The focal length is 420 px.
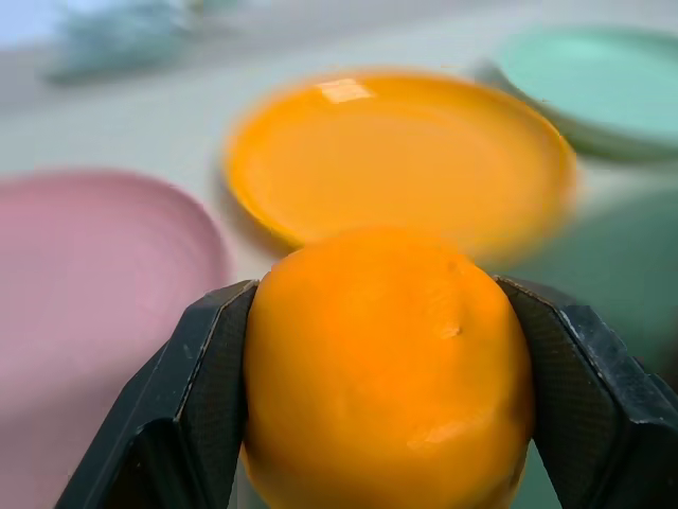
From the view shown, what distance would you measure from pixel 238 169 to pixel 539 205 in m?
0.169

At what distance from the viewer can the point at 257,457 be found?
0.253 ft

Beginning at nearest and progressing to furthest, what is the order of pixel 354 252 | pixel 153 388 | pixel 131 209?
pixel 153 388, pixel 354 252, pixel 131 209

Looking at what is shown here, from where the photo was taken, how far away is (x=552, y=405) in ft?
0.239

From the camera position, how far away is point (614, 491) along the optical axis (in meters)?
0.061

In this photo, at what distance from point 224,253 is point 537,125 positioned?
207 millimetres

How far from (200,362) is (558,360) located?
59 millimetres

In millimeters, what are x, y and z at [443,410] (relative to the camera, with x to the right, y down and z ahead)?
(17, 26, 69)

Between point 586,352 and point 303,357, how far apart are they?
46mm

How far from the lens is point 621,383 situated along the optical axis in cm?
6.1

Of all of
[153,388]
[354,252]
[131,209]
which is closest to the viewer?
[153,388]

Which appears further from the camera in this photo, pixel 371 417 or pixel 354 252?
pixel 354 252

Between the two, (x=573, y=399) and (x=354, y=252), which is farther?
(x=354, y=252)

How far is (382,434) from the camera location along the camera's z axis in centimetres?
6.6

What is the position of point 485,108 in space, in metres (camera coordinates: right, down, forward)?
(0.102, -0.103, 0.289)

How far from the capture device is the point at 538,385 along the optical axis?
7.8cm

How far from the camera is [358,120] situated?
0.993 ft

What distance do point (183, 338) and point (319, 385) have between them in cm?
2.4

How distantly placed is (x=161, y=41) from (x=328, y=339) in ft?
1.472

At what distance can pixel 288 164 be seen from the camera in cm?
26.2

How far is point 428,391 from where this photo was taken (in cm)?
7.0

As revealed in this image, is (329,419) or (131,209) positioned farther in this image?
(131,209)

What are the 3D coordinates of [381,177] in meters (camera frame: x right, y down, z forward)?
(0.026, -0.048, 0.254)
